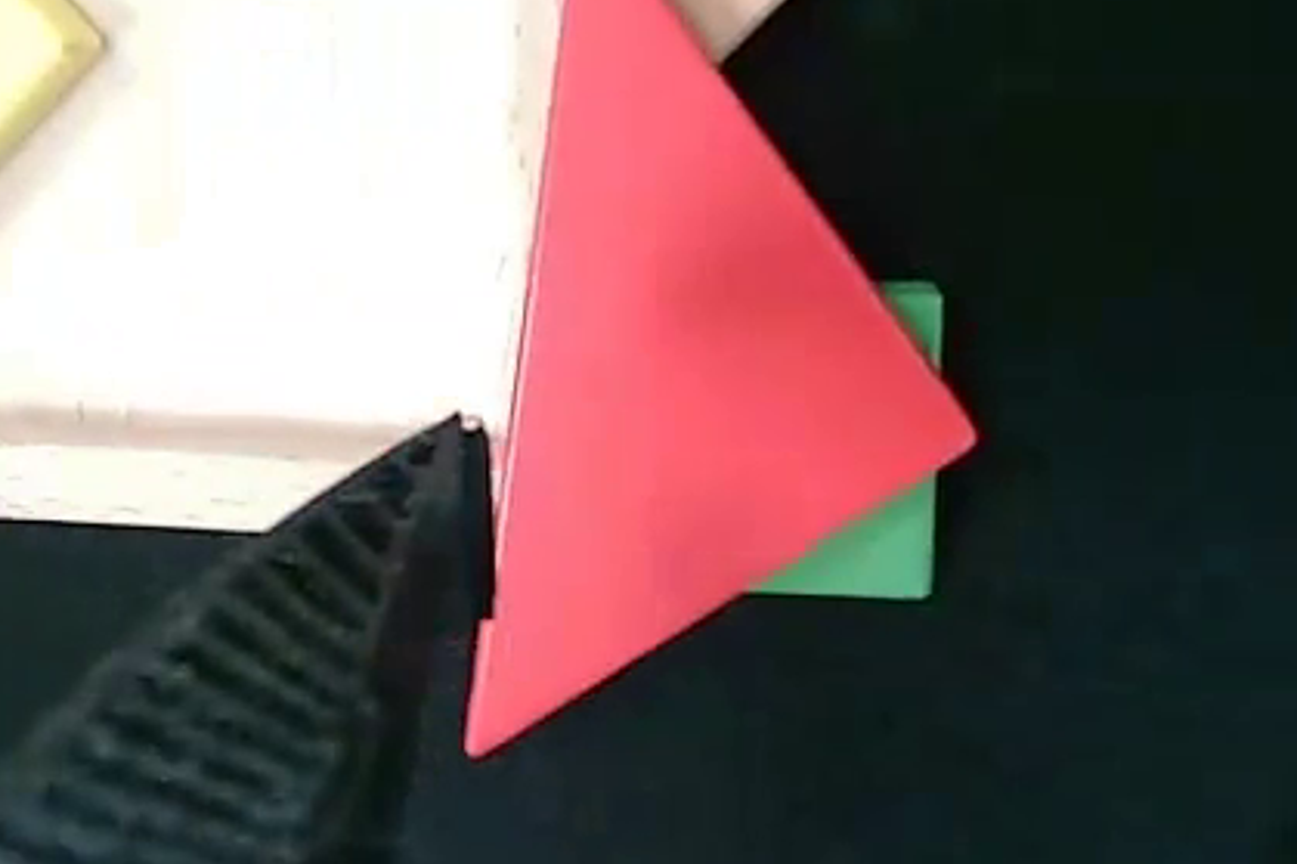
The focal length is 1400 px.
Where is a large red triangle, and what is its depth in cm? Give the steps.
Position in the image: (685, 360)
Edge pixels: (524, 330), (955, 394)
Apparent size = √((955 − 524)² + (394 − 330)²) = 436 px
Real size ≈ 4.7 cm
Distance from the camera = focal length × real size / apparent size = 1400 × 4.7 / 436 = 15.1 cm
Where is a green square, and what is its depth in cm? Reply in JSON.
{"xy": [871, 540], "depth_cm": 15.9}
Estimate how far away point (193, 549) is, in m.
0.175
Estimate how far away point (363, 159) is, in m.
0.160
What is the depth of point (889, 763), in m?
0.170
